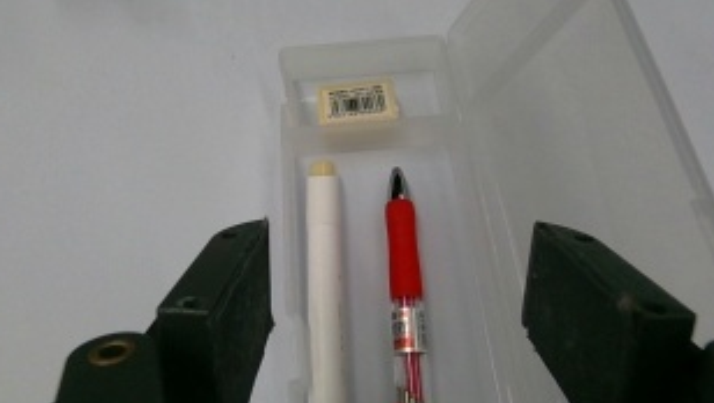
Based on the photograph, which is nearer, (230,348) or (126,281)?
(230,348)

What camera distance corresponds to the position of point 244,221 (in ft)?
0.67

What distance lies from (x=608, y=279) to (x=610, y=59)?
8.1 centimetres

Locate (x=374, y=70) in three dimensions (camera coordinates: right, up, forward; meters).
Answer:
(0.008, 0.060, 0.232)

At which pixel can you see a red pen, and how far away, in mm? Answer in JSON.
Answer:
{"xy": [406, 299], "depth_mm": 175}

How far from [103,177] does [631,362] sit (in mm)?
208

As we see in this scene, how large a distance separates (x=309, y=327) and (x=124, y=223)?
90 mm

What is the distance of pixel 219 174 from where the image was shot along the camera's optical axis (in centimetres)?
21.3

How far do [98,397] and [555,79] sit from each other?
0.484 ft

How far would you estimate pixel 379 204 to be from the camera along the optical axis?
205mm

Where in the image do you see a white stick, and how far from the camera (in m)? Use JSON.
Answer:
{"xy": [325, 325], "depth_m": 0.176}

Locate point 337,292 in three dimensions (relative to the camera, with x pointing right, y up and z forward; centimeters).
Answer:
(-0.7, -3.3, 18.2)

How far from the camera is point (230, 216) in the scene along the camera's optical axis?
0.668 feet

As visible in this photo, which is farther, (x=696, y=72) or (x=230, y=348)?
(x=696, y=72)

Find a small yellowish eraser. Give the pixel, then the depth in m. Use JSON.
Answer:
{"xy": [358, 103], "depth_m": 0.211}

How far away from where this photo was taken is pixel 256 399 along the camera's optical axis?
0.563ft

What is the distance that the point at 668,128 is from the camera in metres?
0.12

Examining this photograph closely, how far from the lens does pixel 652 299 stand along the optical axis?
71 millimetres

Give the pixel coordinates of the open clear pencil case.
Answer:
(576,174)

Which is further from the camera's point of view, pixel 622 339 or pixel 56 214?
pixel 56 214

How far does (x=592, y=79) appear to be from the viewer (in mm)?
141
